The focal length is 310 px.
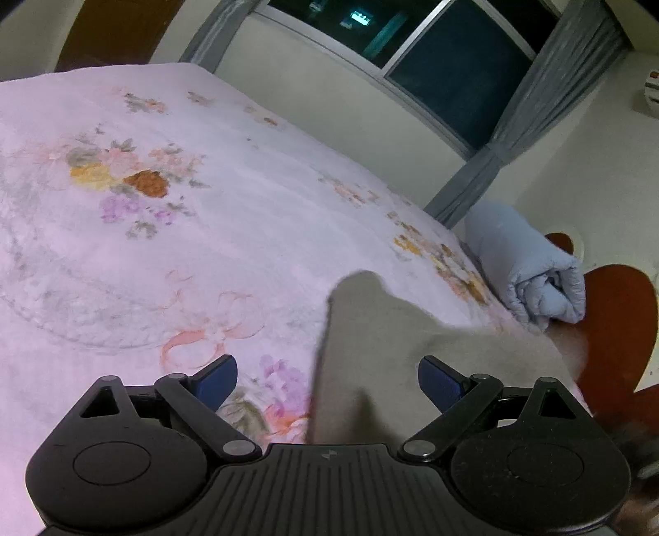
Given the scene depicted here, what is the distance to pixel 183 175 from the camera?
1.050 ft

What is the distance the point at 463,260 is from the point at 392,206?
36.2cm

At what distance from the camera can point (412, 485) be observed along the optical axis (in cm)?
4.9

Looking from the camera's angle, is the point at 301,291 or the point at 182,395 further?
the point at 301,291

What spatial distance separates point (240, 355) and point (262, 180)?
0.321m

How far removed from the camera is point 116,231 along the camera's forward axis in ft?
0.650

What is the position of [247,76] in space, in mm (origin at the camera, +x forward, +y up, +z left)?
(1270, 1081, 420)

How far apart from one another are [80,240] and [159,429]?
189mm

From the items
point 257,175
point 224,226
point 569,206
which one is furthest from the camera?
point 569,206

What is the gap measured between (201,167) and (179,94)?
36.9 cm

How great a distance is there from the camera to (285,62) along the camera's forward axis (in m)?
1.254

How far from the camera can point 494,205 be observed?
1.204 meters

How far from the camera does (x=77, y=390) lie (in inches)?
4.25

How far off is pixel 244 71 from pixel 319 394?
1.634 m

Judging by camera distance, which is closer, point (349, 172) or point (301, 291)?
point (301, 291)

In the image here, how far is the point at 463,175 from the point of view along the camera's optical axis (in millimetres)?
1612

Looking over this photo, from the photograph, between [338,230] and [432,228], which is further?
[432,228]

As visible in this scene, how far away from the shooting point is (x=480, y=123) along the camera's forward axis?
5.022 feet

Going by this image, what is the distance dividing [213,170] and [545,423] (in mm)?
424

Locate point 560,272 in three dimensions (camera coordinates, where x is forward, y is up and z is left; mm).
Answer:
(889, 50, -847)

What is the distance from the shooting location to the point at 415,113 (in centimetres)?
146.9

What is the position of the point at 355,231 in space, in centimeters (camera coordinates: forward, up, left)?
(51.7, 9.4, -4.5)

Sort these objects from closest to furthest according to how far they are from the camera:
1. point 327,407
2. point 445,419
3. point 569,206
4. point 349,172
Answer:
point 445,419, point 327,407, point 349,172, point 569,206
